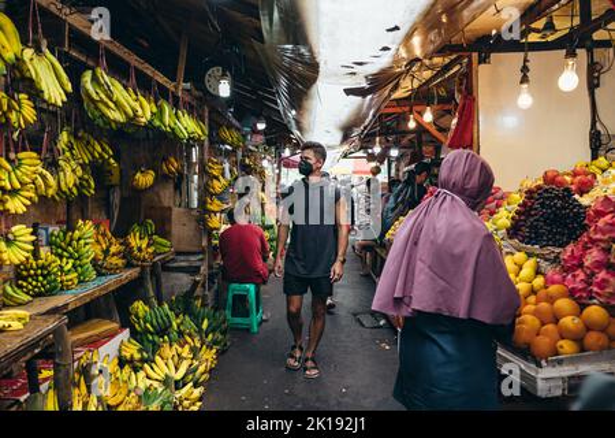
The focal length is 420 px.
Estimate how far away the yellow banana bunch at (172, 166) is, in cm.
567.6
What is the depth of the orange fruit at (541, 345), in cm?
239.1
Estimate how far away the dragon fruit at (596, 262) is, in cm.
228.7
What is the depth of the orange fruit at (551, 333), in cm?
244.9
